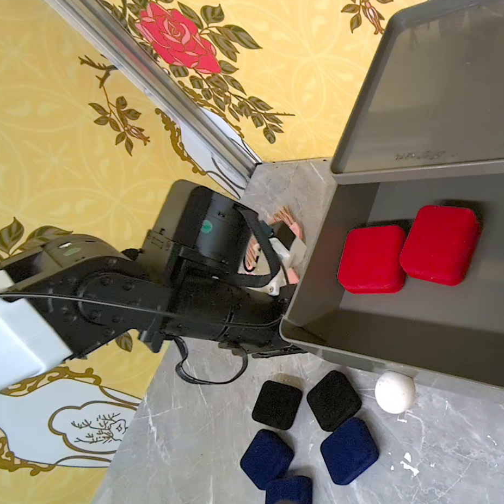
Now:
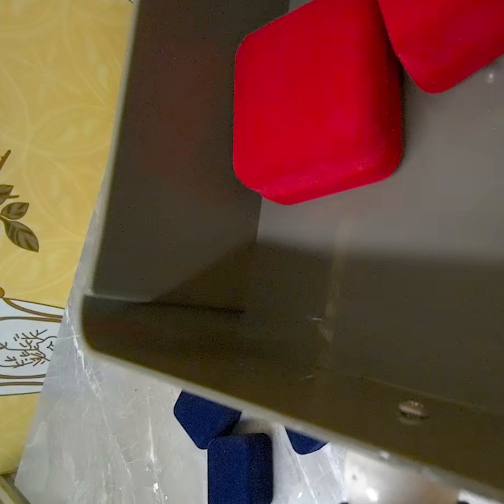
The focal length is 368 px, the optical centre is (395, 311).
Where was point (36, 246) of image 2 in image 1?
[130, 347]
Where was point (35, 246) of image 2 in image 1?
[129, 348]
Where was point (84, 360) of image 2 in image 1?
[158, 433]
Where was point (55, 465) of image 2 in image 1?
out of view
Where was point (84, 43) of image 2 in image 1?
hidden
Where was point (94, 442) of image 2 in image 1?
[157, 500]
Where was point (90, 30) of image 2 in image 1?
hidden
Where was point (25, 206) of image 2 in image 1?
hidden
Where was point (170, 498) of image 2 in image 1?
out of view
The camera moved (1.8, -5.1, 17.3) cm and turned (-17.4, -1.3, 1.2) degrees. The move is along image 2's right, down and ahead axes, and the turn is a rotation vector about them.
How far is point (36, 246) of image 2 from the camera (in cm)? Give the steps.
In image 1: (130, 347)
Lens distortion: small
Corrected for the turn = (130, 347) rotated by (17.4, 1.3, -1.2) degrees = (138, 240)
Shift in x = 138 - 36 = 102 px
Pixels from centre = 138 - 395 = -257 px
Depth = (focal length · move right - pixels from centre · move ahead) / shift = (368 · 1.8 - (-257) · 17.3) / 102 = (662.4 - (-4446.1)) / 102 = 5108.5 / 102 = 50.1 cm
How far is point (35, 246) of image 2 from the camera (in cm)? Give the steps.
In image 1: (129, 348)
Lens distortion: small
Corrected for the turn = (129, 348) rotated by (17.4, 1.3, -1.2) degrees = (138, 241)
Shift in x = 138 - 35 = 103 px
Pixels from centre = 138 - 395 = -257 px
Depth = (focal length · move right - pixels from centre · move ahead) / shift = (368 · 1.8 - (-257) · 17.3) / 103 = (662.4 - (-4446.1)) / 103 = 5108.5 / 103 = 49.6 cm
